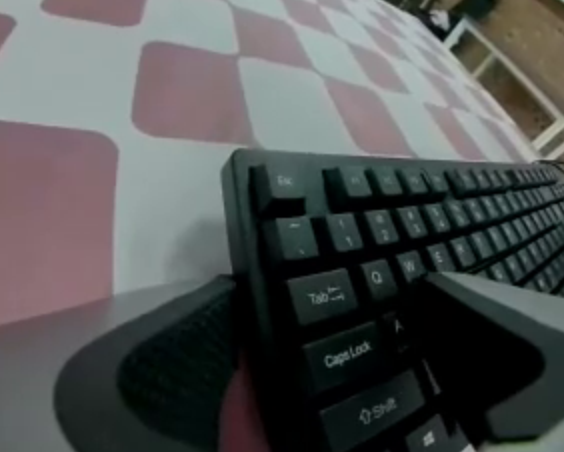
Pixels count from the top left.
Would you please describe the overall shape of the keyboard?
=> The keyboard is a long rectangle with slightly rounded corners.
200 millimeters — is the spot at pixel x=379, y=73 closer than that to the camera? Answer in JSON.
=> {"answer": false}
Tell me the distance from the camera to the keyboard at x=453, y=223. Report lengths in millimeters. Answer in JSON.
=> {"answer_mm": 133}
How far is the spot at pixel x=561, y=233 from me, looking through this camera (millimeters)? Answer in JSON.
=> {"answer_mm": 182}
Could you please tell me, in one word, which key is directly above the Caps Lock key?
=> Tab
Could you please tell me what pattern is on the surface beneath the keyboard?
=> It has a checkered pattern of pinkish-red and white.
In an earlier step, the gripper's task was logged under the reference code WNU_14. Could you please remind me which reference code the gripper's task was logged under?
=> The task was logged under the reference code WNU_14.
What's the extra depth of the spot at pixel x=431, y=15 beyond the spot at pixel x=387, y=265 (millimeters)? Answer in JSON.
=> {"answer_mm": 2379}
